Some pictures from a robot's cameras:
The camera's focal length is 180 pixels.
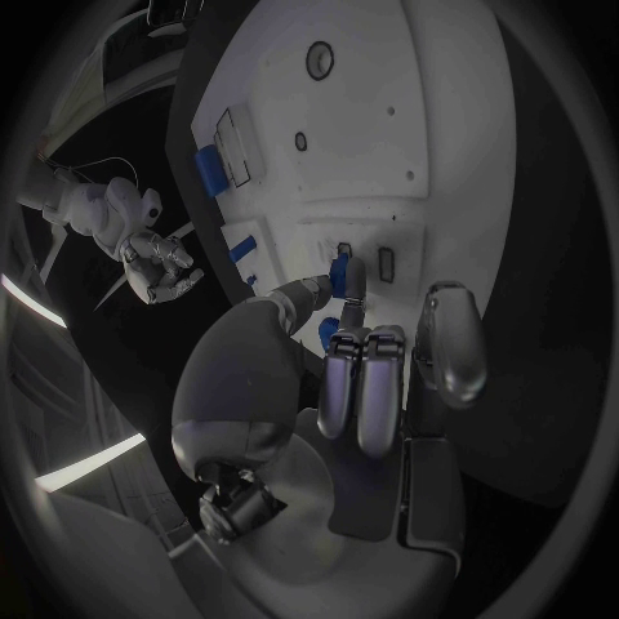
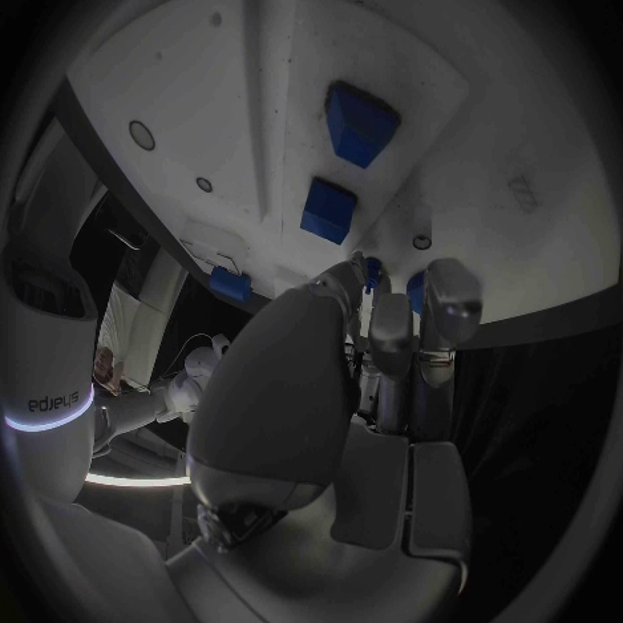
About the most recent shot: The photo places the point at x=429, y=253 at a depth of 9.7 centimeters.
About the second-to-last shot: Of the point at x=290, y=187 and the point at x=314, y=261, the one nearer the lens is the point at x=290, y=187.
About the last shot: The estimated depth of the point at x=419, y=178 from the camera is 6.2 centimeters.
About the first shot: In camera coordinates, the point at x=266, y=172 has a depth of 16.0 centimeters.
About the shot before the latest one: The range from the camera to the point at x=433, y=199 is 8.2 centimeters.
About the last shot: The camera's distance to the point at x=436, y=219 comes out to 7.6 centimeters.
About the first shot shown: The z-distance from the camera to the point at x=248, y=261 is 27.6 centimeters.
